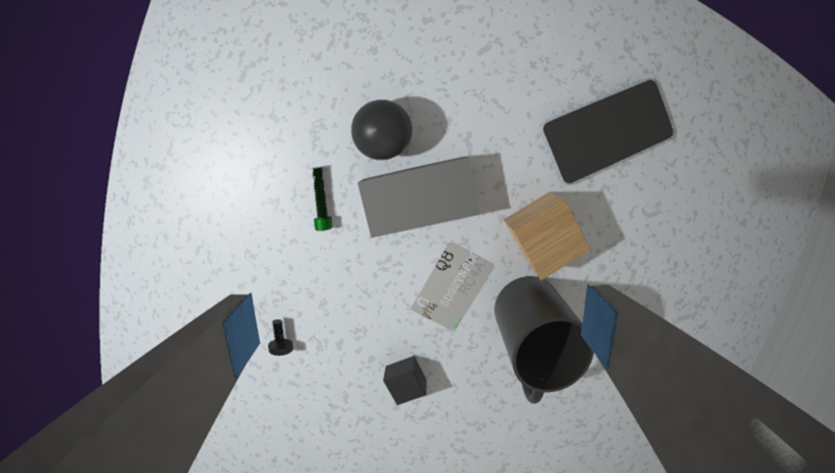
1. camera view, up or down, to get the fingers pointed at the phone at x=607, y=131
up
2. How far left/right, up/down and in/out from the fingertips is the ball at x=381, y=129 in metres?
left 0.030, up 0.051, forward 0.261
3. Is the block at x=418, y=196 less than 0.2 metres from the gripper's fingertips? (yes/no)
no
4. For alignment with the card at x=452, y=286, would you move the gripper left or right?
right
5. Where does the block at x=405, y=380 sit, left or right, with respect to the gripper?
left
